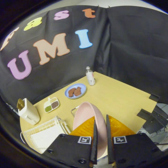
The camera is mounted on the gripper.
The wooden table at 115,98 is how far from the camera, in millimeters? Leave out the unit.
510
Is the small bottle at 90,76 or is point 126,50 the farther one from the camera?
point 126,50
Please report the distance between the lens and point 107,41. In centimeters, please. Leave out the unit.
90.6
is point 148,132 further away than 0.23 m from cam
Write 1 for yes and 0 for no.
1
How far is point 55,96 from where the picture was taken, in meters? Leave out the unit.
0.744
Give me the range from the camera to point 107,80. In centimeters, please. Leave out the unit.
74.3
